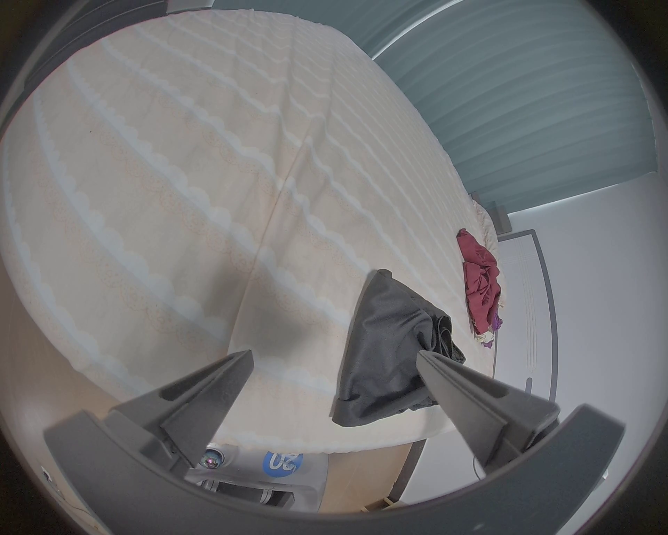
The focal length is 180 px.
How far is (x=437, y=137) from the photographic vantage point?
110.4 centimetres

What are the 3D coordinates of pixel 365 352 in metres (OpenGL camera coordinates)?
(0.036, -0.095, -0.188)

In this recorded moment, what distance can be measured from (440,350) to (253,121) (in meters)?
0.442

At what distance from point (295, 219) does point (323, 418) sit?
0.218 m

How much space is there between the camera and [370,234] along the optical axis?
0.854 feet

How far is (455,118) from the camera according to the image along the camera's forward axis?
3.016 ft

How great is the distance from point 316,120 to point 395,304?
29.5 centimetres

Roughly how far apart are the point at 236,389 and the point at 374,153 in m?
0.406

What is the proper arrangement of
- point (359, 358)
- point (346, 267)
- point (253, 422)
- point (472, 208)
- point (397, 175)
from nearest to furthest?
point (253, 422)
point (359, 358)
point (346, 267)
point (397, 175)
point (472, 208)

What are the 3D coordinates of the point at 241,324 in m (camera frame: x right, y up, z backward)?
(-0.075, -0.047, -0.135)

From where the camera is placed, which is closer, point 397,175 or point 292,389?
point 292,389

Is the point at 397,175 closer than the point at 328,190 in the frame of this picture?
No

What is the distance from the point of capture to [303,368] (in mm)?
160

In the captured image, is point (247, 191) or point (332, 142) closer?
point (247, 191)

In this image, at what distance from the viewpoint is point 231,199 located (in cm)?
14.6

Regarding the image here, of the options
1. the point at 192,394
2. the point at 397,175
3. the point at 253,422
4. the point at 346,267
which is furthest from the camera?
the point at 397,175

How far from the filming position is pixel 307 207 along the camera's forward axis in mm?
195

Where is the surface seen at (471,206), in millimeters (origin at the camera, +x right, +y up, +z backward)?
(956, 421, -1026)

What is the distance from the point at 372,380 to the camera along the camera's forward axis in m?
0.188

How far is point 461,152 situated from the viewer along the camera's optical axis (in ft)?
3.669

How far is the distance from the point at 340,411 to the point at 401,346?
0.113 m

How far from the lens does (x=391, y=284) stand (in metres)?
0.221

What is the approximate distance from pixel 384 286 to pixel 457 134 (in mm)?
1585
